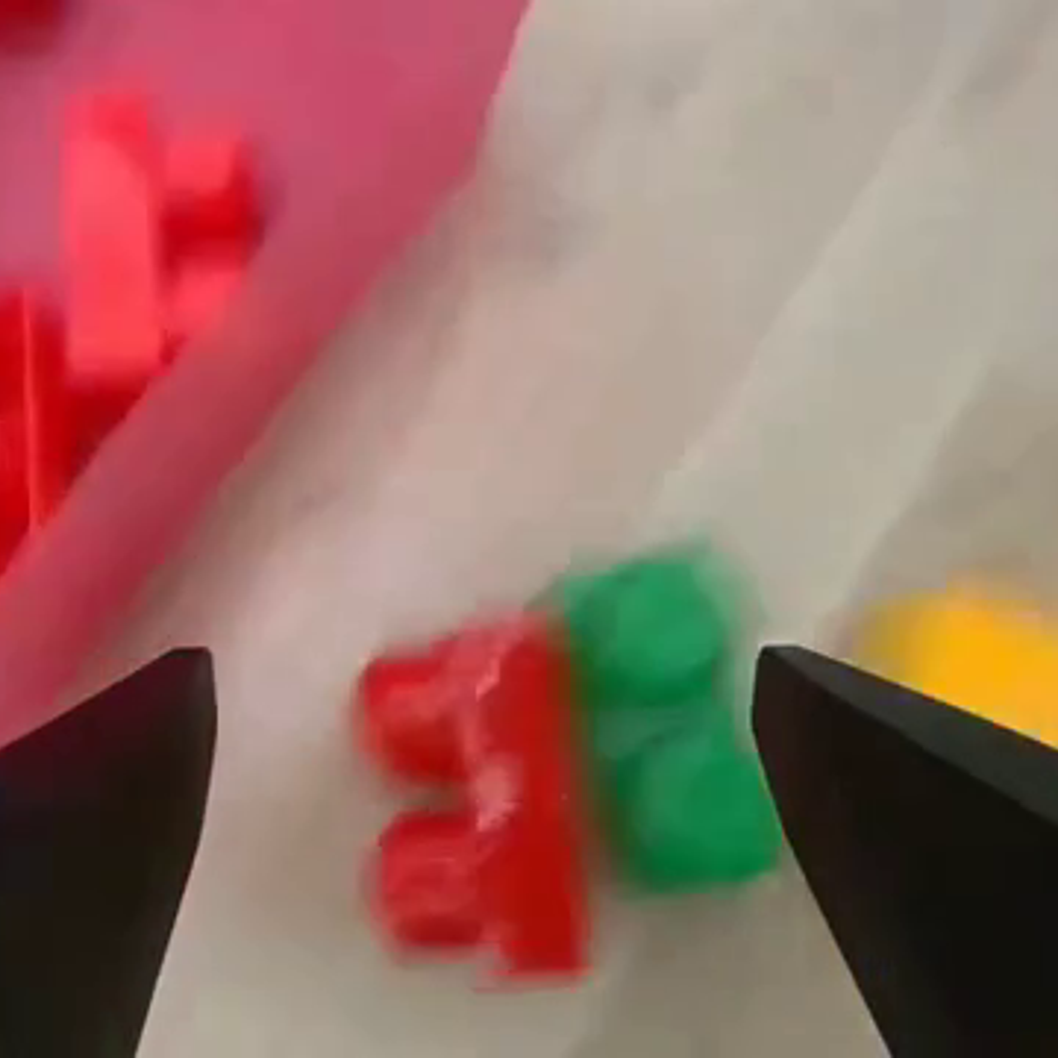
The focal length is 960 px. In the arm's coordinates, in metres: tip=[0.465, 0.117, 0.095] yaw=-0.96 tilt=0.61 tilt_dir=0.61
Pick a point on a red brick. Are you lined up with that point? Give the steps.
Red brick: at (468, 809)
Going straight down, the gripper lands at: (447, 737)
Offset right in the image ≈ 0.004 m
Offset up in the image ≈ -0.012 m
Image right, in the arm's axes = (cos(yaw), sin(yaw)) = (cos(-0.96), sin(-0.96)) = (0.574, -0.819)
Image up, in the arm's axes = (-sin(yaw), cos(yaw)) = (0.819, 0.574)
Move = offset right * image right + offset up * image up = 0.004 * (0.574, -0.819) + (-0.012) * (0.819, 0.574) = (-0.008, -0.010) m
Target = tip + move = (0.465, 0.117) + (-0.008, -0.010) = (0.457, 0.107) m
Length of the move = sqrt((-0.008)^2 + (-0.010)^2) = 0.013 m
Lined up (within 0.02 m)? 0.013 < 0.02, so yes
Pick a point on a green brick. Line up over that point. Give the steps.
Green brick: at (662, 733)
Going straight down, the gripper lands at: (447, 737)
Offset right in the image ≈ 0.037 m
Offset up in the image ≈ 0.000 m
Image right, in the arm's axes = (cos(yaw), sin(yaw)) = (cos(-0.96), sin(-0.96)) = (0.574, -0.819)
Image up, in the arm's axes = (-sin(yaw), cos(yaw)) = (0.819, 0.574)
Move = offset right * image right + offset up * image up = 0.037 * (0.574, -0.819) + 0.000 * (0.819, 0.574) = (0.021, -0.030) m
Target = tip + move = (0.465, 0.117) + (0.021, -0.030) = (0.486, 0.087) m
Length of the move = sqrt(0.021^2 + (-0.030)^2) = 0.037 m
Lined up already (within 0.02 m)? 0.037 >= 0.02, so no
